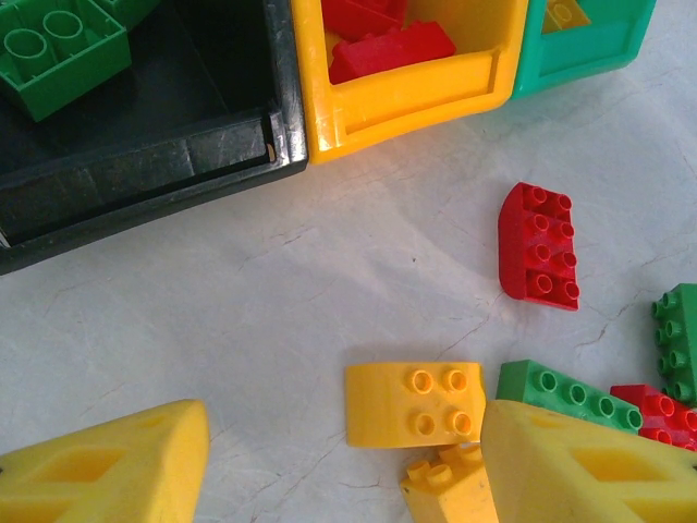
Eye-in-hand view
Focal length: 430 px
Is the green lego at [566, 398] closer to the image's right edge than to its left edge?
A. yes
B. no
A. yes
If the gripper moves right in the camera's view, relative to the green lego at [566, 398] is it heading toward it or away from it?
A. toward it
B. away from it
A. toward it
Were the red lego at [539, 245] swapped with the yellow lego at [416, 404], would the red lego at [539, 245] move toward the left side of the frame?
A. no
B. yes
B. yes
If the image centre were the origin and the x-axis pointed left, would the red lego at [539, 245]'s x value be negative or positive?
A. negative
B. positive
A. negative
